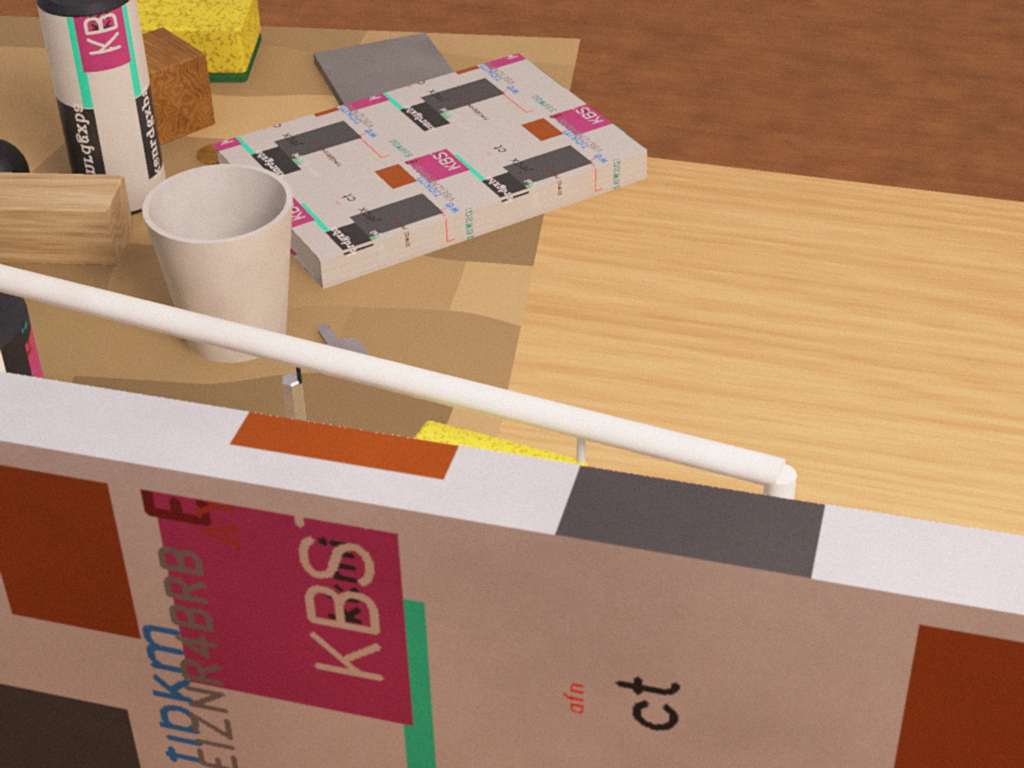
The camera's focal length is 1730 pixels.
Tell me how much more distant point x=1015, y=31 is than the cup at pixel x=227, y=265.
1.742 m
What is the direct line distance between the book at pixel x=436, y=165 and the tile at pixel x=380, y=66?
0.154 m
Compute the depth of point x=845, y=189 in camera coordinates.
1.020 m
what is distance of the book at pixel x=436, y=165 to the camera
1.013 m
closer one? the tile at pixel x=380, y=66 / point x=730, y=494
Point x=730, y=494
Is point x=44, y=88 more than 0.7 m from where the picture was taken? True or false?
True
What's the camera's distance to point x=997, y=468?
0.821 m
Find out if point x=443, y=178 is farther than 0.66 m from the camera
True or false?
True
